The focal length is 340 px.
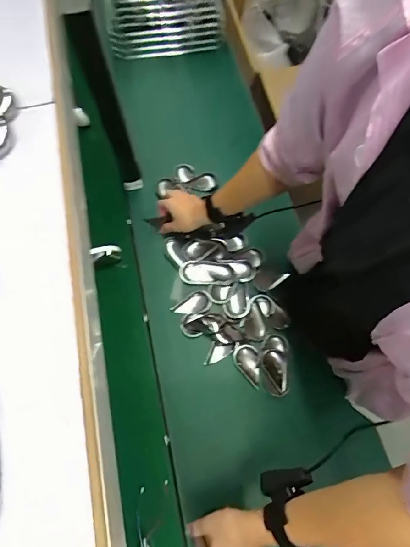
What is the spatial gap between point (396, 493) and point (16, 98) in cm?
58.1

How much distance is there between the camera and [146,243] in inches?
35.32

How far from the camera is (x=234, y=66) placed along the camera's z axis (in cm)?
123.7

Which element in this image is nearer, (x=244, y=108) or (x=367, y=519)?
(x=367, y=519)

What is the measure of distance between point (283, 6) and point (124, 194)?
93.6 cm

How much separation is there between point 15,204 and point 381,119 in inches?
15.01

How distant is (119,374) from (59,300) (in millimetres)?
383

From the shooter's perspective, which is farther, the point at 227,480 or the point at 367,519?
the point at 227,480

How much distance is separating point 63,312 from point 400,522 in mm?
463

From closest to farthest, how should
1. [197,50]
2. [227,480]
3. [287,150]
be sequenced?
[287,150], [227,480], [197,50]

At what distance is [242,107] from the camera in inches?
54.61

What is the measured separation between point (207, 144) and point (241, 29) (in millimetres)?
449

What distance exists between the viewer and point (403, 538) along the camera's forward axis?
34.6 cm

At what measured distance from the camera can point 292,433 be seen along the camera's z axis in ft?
2.592

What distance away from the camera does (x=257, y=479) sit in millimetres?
748

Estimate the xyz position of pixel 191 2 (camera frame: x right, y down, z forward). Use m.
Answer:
(-0.042, -0.864, 1.097)

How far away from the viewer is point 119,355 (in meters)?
0.812

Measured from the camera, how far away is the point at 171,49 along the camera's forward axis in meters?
1.112

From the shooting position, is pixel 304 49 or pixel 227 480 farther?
pixel 304 49

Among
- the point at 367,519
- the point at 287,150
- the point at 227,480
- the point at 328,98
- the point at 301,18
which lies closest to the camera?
the point at 328,98

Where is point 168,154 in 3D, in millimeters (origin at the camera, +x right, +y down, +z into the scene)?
(-148, -476, 1380)

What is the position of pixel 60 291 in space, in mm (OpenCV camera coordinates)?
(-202, 25, 481)

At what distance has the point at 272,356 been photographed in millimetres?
704
